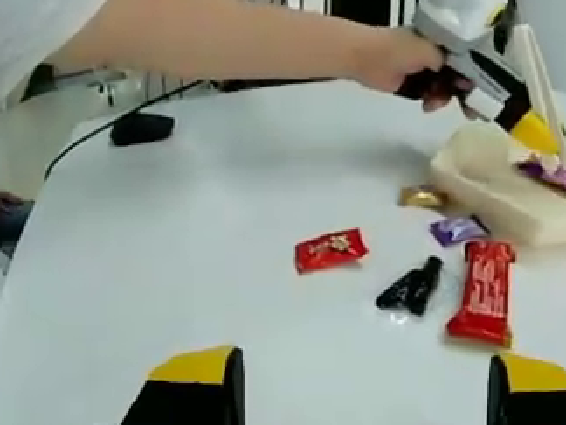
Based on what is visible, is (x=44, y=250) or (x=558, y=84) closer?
(x=44, y=250)

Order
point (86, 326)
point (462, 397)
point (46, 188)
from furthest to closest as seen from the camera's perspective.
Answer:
point (46, 188)
point (86, 326)
point (462, 397)

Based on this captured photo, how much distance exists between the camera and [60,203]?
1.106 feet

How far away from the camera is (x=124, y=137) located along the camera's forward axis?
473mm

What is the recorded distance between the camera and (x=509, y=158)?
342 mm

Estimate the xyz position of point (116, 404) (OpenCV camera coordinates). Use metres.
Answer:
(-0.085, 0.092, 0.149)

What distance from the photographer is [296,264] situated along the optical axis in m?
0.23

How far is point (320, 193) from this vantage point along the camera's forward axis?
32.2cm

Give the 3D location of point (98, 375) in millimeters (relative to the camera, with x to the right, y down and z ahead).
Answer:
(-101, 84, 165)

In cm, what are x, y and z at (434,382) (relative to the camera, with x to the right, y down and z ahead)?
(6.6, 8.1, 15.0)

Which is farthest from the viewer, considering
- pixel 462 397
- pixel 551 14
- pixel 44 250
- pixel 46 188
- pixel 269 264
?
pixel 551 14

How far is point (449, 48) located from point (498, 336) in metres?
0.24

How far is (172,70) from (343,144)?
222 mm

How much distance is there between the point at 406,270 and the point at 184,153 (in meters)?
0.31

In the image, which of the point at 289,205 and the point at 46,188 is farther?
the point at 46,188

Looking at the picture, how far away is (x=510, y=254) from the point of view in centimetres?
20.0

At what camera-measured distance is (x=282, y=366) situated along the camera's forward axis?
17.0 centimetres

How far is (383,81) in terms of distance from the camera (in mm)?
333

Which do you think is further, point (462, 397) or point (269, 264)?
point (269, 264)

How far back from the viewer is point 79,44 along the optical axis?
248 millimetres

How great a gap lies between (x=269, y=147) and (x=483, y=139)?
0.24 m

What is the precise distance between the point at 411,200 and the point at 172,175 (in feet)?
0.78

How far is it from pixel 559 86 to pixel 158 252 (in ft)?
8.62
